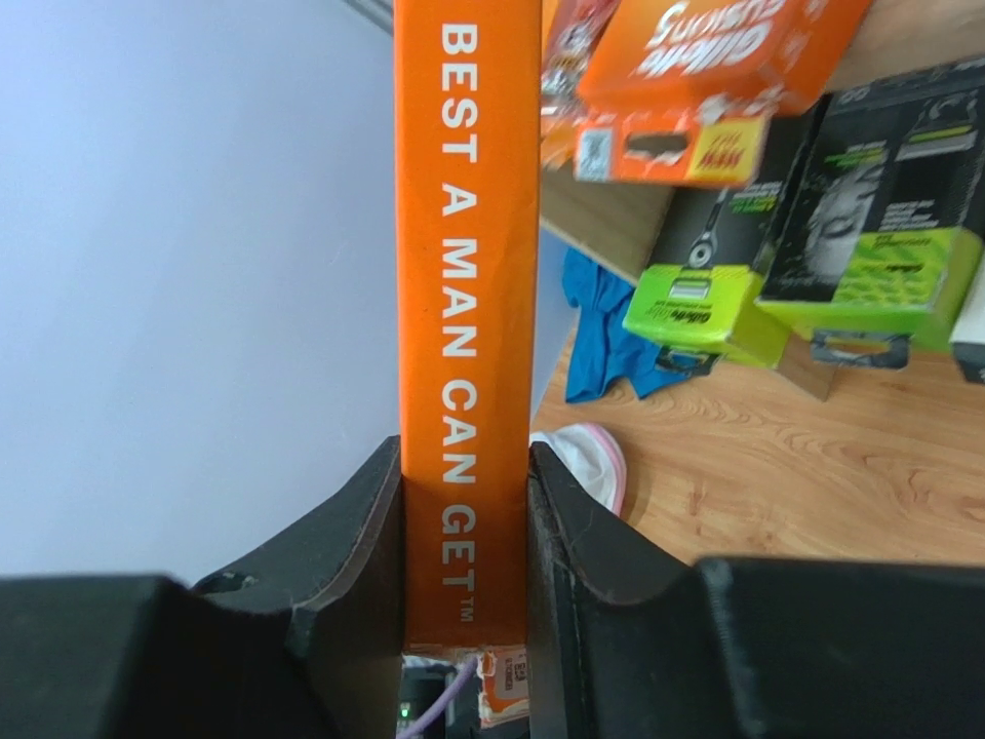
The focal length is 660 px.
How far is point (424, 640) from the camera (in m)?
0.118
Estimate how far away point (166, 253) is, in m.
0.769
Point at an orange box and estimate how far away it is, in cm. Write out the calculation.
Position in the image: (466, 39)
Edges: (399, 327), (533, 327)
Span in pixels = 533 - 399 = 134 px
Physical span ≈ 2.2 cm
Depth = focal length * physical span / span in pixels = 660 * 2.2 / 134 = 10.8 cm
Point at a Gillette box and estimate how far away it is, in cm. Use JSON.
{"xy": [927, 129], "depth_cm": 34.3}
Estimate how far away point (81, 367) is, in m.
0.751
